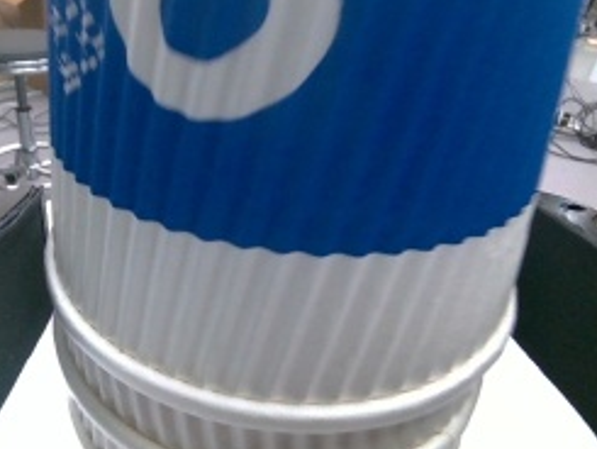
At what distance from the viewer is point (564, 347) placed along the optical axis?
3.42 inches

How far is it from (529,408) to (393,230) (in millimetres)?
343

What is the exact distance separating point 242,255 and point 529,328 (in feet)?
0.205

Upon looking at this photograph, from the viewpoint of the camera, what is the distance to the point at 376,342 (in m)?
0.054

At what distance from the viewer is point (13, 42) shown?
1325 mm

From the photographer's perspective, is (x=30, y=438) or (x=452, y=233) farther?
(x=30, y=438)

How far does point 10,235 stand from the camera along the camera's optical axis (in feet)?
0.253

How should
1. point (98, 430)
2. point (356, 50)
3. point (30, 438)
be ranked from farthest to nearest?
point (30, 438) → point (98, 430) → point (356, 50)

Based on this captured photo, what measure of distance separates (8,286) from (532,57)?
0.245 feet

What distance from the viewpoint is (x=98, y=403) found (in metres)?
0.064

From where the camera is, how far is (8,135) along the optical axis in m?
1.965

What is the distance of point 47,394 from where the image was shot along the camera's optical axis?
0.964 feet

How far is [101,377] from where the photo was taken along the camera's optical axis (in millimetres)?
61

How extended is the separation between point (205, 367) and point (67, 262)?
21mm

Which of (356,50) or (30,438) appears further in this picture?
(30,438)

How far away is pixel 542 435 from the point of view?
0.331 meters

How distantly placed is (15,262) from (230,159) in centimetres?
5.3

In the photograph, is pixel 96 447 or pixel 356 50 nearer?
pixel 356 50

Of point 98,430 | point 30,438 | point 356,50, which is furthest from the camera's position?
point 30,438

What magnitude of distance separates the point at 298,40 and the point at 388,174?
0.014m

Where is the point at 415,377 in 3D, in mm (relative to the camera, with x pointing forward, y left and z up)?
(59, -12, -16)

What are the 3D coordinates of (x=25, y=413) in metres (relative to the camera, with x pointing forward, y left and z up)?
(0.280, 0.153, -0.106)

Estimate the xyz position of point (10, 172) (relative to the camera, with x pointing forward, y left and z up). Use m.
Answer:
(1.603, 0.934, 0.170)
